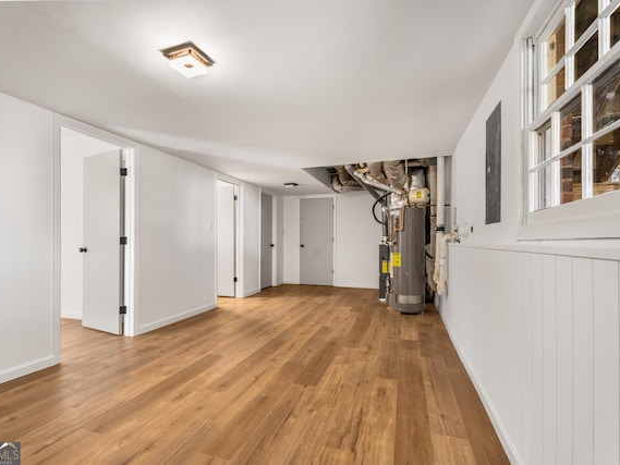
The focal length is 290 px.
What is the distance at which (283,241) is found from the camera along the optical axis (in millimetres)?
7149

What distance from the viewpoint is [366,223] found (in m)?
6.35

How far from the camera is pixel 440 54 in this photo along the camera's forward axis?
1.69m

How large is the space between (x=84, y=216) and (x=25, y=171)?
52.4 inches

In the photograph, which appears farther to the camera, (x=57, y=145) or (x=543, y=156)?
(x=57, y=145)

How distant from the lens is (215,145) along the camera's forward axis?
3.27 m

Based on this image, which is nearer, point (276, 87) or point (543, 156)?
point (543, 156)

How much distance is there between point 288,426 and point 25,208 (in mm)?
2521

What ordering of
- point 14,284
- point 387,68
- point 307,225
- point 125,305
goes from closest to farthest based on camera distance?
point 387,68
point 14,284
point 125,305
point 307,225

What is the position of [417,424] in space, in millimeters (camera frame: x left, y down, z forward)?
(-616, 1101, 1716)

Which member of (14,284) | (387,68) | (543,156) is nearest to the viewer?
(543,156)

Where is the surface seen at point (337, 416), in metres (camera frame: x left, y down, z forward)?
(-0.16, 1.10, 1.77)

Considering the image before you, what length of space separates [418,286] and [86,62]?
13.7ft

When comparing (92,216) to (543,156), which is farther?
(92,216)

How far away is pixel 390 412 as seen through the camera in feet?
5.99

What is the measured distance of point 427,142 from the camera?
328cm

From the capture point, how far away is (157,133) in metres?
2.90

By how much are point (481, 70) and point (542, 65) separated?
48cm

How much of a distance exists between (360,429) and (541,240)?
4.37 feet

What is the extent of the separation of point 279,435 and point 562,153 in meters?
1.84

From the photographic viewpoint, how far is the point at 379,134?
3.01m

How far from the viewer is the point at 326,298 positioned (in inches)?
209

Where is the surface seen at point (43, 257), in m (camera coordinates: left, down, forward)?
(2.18, 0.20, 2.33)
